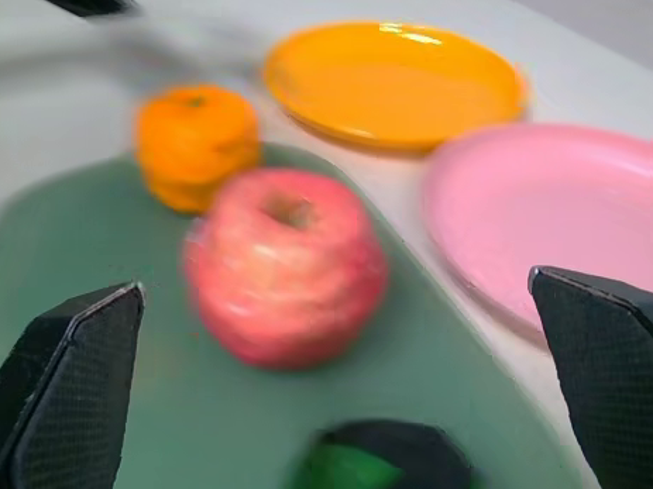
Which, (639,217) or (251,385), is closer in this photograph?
(251,385)

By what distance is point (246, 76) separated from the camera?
1.515 feet

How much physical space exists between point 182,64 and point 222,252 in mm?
322

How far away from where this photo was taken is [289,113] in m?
0.41

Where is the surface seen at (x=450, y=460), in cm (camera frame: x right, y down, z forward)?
(3.7, 6.5, 16.7)

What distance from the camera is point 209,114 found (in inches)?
11.26

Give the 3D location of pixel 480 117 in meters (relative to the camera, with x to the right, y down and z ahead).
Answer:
(0.113, -0.094, 0.425)

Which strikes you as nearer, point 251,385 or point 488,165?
point 251,385

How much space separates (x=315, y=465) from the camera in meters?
0.16

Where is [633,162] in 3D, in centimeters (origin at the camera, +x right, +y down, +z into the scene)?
(20.0, -5.3, 37.9)

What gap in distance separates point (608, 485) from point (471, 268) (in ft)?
0.74

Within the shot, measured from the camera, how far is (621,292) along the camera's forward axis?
0.08 metres

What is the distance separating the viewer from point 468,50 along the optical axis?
48.8 cm

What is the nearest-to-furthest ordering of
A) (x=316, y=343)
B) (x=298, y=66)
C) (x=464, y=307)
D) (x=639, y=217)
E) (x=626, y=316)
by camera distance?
(x=626, y=316) < (x=316, y=343) < (x=464, y=307) < (x=639, y=217) < (x=298, y=66)

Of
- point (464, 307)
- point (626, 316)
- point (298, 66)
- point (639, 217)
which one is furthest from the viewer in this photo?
point (298, 66)

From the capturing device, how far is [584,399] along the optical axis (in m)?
0.09

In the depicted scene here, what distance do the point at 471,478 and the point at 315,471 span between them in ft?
0.15

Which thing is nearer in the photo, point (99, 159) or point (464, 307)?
point (464, 307)

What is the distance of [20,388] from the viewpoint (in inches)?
2.36

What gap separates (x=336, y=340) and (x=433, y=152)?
0.20 metres

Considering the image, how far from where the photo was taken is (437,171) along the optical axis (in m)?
0.35

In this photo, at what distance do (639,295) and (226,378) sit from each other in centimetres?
18.5

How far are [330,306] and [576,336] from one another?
0.12m
